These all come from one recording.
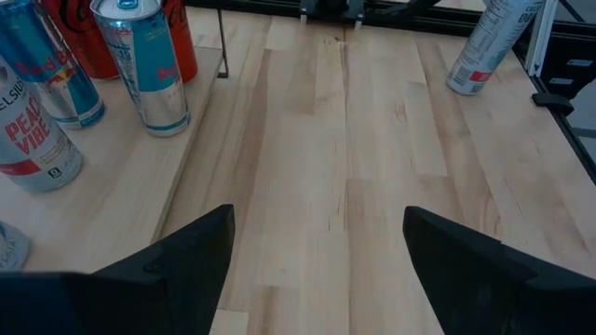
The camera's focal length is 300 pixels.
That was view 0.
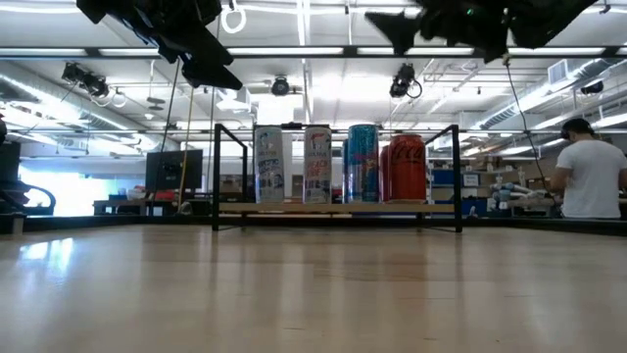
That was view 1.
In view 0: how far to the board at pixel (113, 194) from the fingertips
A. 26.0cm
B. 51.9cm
A.
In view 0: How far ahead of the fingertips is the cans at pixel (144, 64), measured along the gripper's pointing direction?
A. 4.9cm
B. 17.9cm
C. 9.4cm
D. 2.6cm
B.
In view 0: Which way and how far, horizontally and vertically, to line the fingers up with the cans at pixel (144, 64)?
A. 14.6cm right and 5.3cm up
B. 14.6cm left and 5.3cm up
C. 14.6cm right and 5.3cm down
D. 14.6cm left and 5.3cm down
B.
